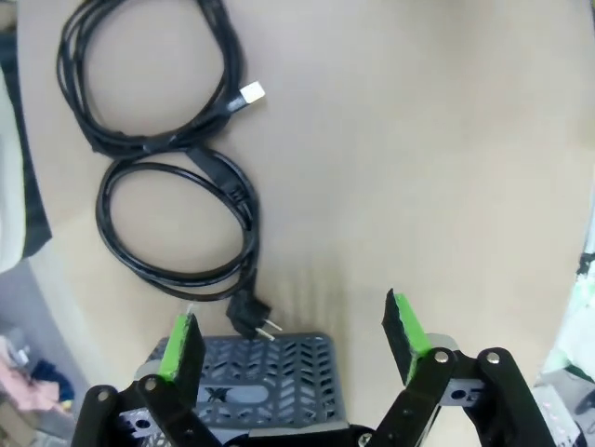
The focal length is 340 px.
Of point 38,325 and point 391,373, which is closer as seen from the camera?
point 391,373

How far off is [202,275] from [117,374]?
0.769ft

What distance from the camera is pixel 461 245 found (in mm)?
294

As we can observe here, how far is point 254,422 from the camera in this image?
230mm

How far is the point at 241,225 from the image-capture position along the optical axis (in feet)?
0.959

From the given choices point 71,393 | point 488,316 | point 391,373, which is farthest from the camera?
point 71,393

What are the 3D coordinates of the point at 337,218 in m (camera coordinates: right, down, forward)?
(0.033, -0.009, 0.287)

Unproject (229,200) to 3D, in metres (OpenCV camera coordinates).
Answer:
(-0.055, -0.022, 0.263)

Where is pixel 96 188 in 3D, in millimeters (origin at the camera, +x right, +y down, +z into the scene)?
(-194, -38, 282)

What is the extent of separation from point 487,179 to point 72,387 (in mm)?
2553

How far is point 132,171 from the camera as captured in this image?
0.267 meters

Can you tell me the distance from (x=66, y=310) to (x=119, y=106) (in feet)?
5.793

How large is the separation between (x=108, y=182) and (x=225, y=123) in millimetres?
126

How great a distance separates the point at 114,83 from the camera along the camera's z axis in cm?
24.6

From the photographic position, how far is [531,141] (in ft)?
0.828

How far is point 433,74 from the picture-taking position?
238 millimetres

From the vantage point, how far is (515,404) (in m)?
0.069

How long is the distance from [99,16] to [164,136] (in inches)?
5.32

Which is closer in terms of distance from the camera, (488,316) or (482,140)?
(482,140)

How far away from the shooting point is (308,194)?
0.280 m

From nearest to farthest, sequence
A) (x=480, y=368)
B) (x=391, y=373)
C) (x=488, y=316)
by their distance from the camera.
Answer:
(x=480, y=368) → (x=488, y=316) → (x=391, y=373)

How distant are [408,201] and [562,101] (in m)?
0.192

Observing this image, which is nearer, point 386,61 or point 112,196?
point 386,61
